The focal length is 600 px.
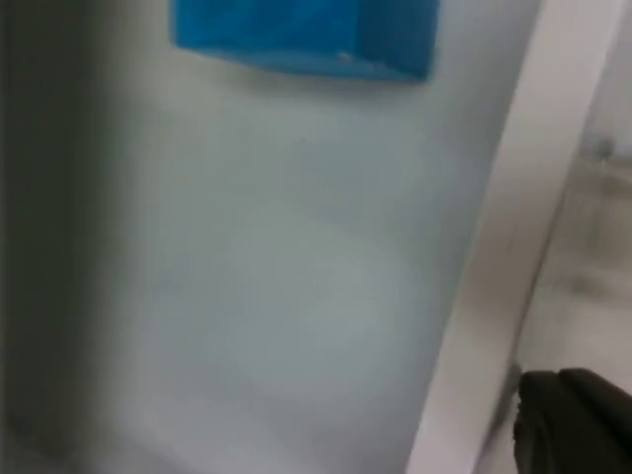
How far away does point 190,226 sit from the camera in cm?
22.8

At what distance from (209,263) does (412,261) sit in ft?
0.264

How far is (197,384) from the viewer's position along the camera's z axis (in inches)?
9.51

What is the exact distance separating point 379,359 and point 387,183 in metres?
0.059

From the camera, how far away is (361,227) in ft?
0.640

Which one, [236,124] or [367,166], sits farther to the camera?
[236,124]

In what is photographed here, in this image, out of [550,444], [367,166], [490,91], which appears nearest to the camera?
[550,444]

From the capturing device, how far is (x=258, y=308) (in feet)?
0.727

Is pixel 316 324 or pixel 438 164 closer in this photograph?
pixel 438 164

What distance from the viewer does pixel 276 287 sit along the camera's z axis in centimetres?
21.7

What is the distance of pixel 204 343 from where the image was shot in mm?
236

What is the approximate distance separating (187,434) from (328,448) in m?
0.068

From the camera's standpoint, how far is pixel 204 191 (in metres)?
0.223

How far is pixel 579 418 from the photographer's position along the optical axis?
9.7 cm

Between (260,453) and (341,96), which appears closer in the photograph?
(341,96)

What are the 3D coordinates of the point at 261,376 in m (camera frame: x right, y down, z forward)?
(-0.022, 0.048, 0.224)

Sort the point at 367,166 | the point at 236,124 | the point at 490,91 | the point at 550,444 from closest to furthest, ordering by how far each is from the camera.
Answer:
1. the point at 550,444
2. the point at 490,91
3. the point at 367,166
4. the point at 236,124

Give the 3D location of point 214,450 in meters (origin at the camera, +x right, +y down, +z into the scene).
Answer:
(-0.042, 0.080, 0.241)

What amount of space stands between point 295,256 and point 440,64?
79 mm

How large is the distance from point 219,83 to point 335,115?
4.5 centimetres

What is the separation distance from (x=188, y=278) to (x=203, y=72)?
0.252 feet

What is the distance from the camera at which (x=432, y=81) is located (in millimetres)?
179

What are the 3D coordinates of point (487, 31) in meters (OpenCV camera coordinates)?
(0.047, -0.061, 0.172)
